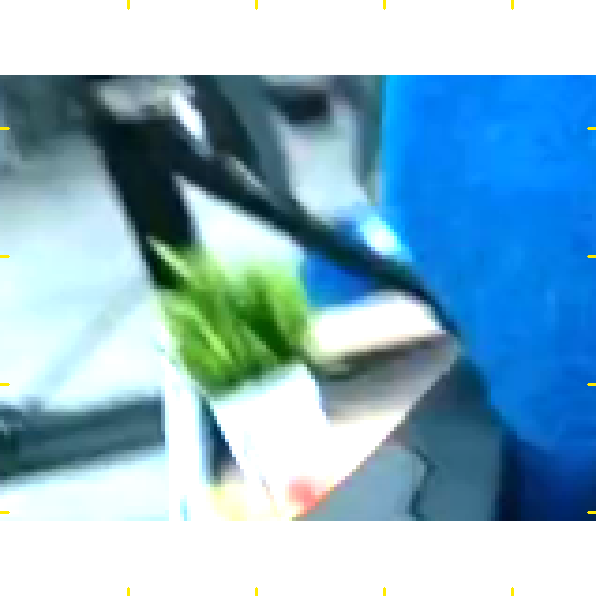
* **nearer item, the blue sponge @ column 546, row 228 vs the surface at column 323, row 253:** The blue sponge @ column 546, row 228
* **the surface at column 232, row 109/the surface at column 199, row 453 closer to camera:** The surface at column 232, row 109
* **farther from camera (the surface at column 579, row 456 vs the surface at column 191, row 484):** The surface at column 191, row 484
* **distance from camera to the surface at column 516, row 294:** 7.6 centimeters
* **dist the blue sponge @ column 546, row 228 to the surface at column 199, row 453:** 52.6 centimeters
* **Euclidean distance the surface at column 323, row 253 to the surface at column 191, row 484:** 17.7 centimeters
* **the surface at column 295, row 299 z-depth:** 54.5 centimeters
